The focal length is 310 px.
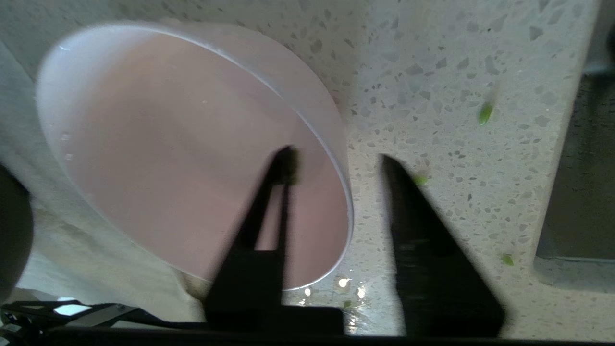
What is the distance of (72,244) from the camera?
0.280 meters

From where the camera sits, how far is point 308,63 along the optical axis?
127 millimetres

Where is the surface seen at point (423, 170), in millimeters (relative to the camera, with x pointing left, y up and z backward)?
(-53, 2, -142)

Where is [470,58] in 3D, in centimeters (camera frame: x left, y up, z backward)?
(-5.9, 4.2, -11.2)

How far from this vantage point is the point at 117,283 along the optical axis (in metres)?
0.309

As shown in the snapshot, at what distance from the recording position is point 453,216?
0.497ft

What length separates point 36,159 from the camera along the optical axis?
8.31 inches

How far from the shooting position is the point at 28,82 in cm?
17.2

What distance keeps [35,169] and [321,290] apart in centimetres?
22.0

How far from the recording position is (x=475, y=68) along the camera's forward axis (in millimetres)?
113

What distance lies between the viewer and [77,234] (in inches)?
10.32

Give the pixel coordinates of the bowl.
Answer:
(182, 158)
